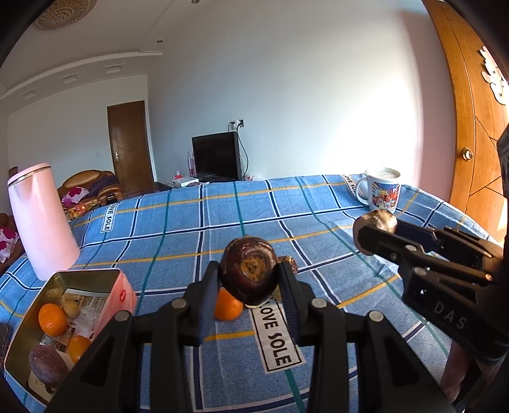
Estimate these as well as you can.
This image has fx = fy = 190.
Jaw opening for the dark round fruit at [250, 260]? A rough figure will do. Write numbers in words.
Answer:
Thirty-three millimetres.
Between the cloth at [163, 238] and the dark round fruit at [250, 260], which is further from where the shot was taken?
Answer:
The cloth.
